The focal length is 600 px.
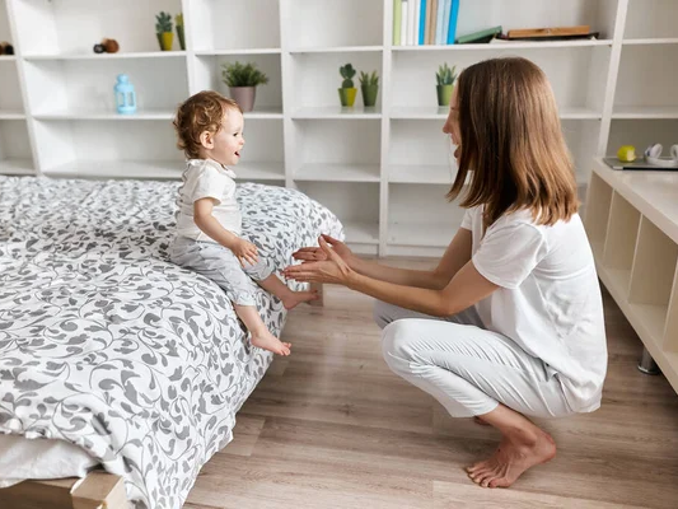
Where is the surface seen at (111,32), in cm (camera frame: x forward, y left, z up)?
(332, 128, 124)

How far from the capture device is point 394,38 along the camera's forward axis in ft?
9.35

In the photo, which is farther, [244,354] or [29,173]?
[29,173]

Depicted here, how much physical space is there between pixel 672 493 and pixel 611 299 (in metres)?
1.27

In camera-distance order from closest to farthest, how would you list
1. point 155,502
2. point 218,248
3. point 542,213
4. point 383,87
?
point 155,502 → point 542,213 → point 218,248 → point 383,87

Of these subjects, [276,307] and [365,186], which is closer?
[276,307]

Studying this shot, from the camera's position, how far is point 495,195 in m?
1.38

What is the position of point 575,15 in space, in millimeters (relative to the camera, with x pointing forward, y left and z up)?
(2931, -1143, 1153)

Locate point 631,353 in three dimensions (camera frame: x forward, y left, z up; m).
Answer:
(2.19, -1.05, -0.36)

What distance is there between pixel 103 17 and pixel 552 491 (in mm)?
3208

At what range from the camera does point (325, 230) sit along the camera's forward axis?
7.90 feet

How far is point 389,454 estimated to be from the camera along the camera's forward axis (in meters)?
1.65

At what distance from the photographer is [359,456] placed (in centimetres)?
164

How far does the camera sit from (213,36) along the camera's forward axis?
3206mm

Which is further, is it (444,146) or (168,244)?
(444,146)

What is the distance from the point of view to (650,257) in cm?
211

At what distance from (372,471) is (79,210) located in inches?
53.6

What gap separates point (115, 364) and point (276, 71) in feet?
8.12

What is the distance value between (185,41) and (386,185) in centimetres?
125

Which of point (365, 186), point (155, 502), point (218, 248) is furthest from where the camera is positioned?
point (365, 186)

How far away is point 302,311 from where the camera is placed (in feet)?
8.28

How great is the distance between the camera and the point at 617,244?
98.3 inches

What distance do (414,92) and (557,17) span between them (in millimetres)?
766
